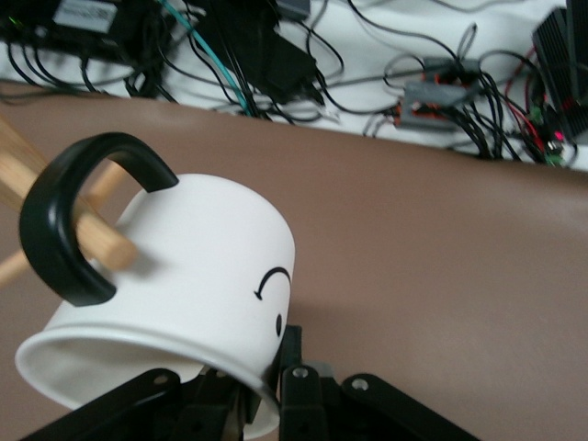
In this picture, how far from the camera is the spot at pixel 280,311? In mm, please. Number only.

139

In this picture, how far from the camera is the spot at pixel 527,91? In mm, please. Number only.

599

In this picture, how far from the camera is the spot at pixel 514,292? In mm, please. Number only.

469

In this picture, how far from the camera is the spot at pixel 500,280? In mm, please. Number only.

472

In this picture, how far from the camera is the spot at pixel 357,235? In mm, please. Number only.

472

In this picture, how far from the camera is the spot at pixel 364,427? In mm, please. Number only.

105

